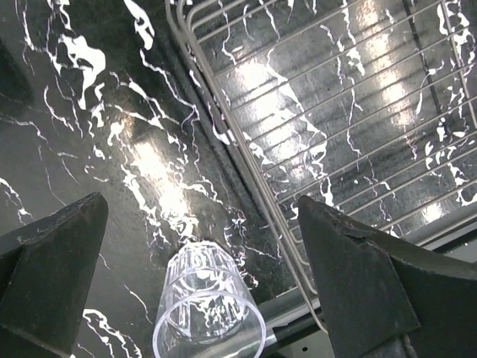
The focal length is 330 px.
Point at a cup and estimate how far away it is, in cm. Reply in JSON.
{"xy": [209, 317], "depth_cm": 32.8}
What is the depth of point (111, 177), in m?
0.29
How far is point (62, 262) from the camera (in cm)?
10.2
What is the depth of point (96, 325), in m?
0.33
